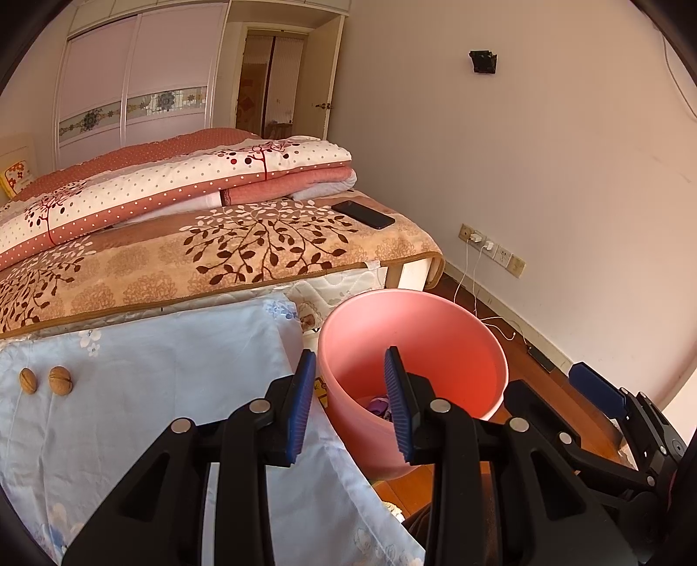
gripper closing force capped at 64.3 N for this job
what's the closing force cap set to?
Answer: The closing force cap is 64.3 N.
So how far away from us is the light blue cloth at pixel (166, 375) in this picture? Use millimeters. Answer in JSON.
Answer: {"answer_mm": 239}
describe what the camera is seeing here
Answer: A bedroom with a bed covered in patterned blankets, a black phone on the bed, two walnuts on a light blue cloth, a pink bucket on the wooden floor, and black gripper parts in the foreground.
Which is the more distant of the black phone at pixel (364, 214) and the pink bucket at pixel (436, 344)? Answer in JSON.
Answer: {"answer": "black phone"}
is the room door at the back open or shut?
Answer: The door at the back is open.
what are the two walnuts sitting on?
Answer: the light blue cloth
